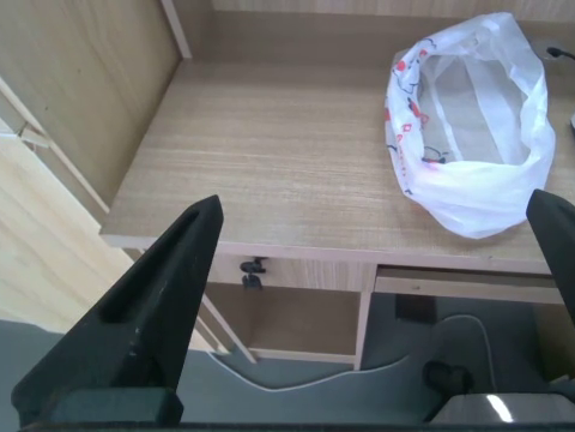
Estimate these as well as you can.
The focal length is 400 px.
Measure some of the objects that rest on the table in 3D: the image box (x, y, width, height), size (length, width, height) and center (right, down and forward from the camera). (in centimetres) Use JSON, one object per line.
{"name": "white plastic bag", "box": [386, 13, 169, 226], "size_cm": [35.2, 19.9, 9.3], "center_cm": [22.4, -13.6, 47.2]}

